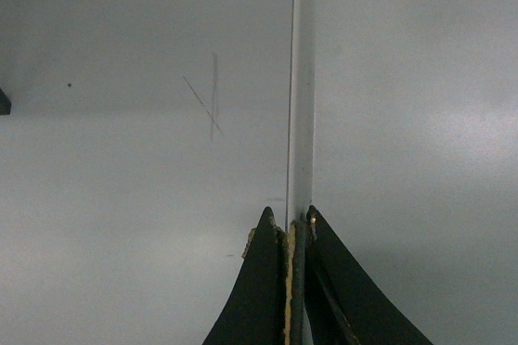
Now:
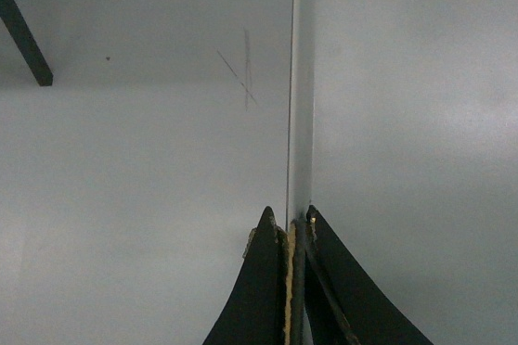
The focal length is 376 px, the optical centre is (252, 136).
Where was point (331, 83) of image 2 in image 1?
moved
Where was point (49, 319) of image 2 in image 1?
out of view
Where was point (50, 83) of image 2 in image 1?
[8, 112]
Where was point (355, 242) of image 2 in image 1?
moved
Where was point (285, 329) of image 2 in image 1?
on the gripper
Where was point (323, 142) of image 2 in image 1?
moved
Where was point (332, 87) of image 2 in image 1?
moved
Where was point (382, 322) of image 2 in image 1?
on the gripper
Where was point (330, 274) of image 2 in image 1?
on the gripper
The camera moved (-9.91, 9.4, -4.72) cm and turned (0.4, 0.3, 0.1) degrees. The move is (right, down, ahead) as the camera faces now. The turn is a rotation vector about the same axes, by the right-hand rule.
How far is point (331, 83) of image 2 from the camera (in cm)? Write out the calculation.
In image 1: it moved, so can't triangulate
Depth by eye: about 11.8 cm
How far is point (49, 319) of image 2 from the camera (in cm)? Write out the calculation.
In image 1: out of view, so can't triangulate
Depth by eye: about 84.1 cm
